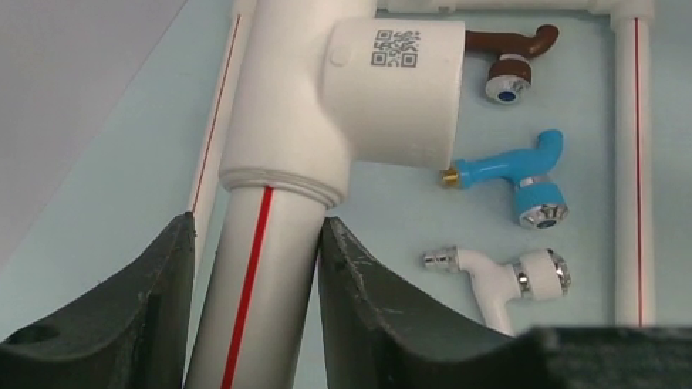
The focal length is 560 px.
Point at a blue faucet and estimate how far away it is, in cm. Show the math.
Pixel: (542, 207)
Opposite edges: (501, 153), (526, 226)
Span in the image = √((526 − 501)² + (226 − 153)²) = 77 px
Real span ≈ 6.6 cm
Depth = focal length × real span / span in the image = 560 × 6.6 / 77 = 48.0 cm
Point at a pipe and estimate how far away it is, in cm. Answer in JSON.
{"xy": [634, 53], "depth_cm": 47.8}
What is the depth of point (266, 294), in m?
0.126
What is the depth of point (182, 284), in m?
0.120
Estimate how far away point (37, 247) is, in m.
0.609
